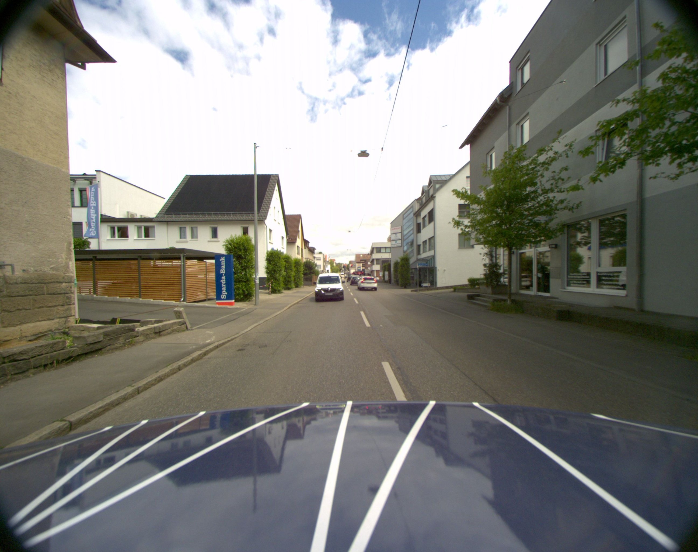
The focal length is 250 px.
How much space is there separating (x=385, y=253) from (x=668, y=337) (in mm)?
73697

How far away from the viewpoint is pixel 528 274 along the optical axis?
12691mm

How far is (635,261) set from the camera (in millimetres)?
7128

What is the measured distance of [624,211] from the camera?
7.39 metres

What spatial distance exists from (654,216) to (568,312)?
10.8 feet

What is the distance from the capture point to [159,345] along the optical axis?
584 centimetres

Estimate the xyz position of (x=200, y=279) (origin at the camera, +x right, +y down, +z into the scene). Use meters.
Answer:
(-7.97, 0.06, 13.00)

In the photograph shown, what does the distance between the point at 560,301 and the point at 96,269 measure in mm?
20594

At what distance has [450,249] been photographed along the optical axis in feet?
87.9

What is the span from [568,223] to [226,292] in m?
14.9

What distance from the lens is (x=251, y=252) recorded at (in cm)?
1368

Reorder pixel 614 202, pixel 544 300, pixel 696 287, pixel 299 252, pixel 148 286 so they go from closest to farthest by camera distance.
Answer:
pixel 696 287 → pixel 614 202 → pixel 544 300 → pixel 148 286 → pixel 299 252

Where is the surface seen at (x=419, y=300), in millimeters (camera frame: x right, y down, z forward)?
(4632, 1443, 16303)

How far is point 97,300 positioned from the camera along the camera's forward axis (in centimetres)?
1122

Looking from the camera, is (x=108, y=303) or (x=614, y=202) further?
(x=108, y=303)

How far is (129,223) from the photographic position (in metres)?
23.7

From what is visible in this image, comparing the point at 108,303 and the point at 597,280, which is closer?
the point at 597,280

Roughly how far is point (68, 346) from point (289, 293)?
17885 mm

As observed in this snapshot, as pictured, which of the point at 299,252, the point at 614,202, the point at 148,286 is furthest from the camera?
the point at 299,252

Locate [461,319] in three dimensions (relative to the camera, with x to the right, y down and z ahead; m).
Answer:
(4.27, 1.56, 9.45)

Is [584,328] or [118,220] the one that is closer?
[584,328]

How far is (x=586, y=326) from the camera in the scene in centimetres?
703

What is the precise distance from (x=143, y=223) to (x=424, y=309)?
89.2 ft
